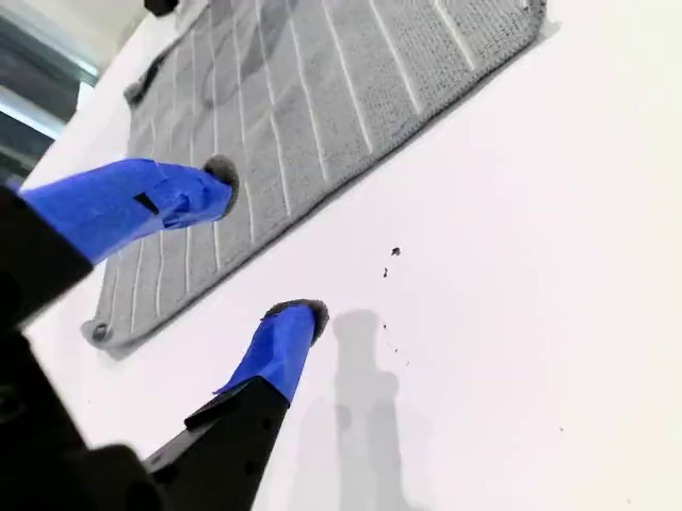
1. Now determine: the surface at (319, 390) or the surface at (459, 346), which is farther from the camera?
The surface at (319, 390).
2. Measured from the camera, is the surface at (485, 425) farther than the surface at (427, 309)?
No.
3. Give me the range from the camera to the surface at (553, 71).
16.5cm.
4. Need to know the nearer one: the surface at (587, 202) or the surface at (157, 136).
The surface at (587, 202).
